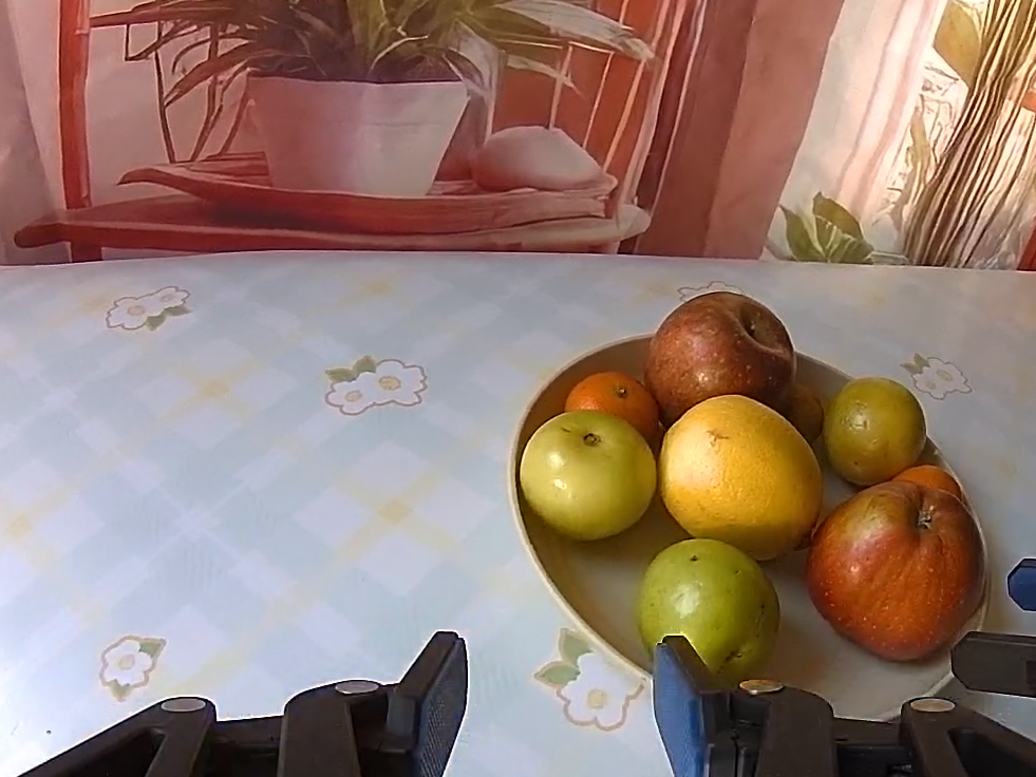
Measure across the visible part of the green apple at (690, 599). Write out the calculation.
True size ≈ 4.6 cm
Endpoints: (641, 582), (777, 630)
Size in the image = √((777 − 641)² + (630 − 582)²) = 144 px
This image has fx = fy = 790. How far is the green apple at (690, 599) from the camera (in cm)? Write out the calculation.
Depth = focal length × true size / size in the image = 790 × 4.6 / 144 = 25.2 cm
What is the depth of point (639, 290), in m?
0.43
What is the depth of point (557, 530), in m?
0.27
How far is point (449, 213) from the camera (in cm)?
52.1
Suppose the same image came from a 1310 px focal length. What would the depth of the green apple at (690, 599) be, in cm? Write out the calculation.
Depth = focal length × true size / size in the image = 1310 × 4.6 / 144 = 41.8 cm
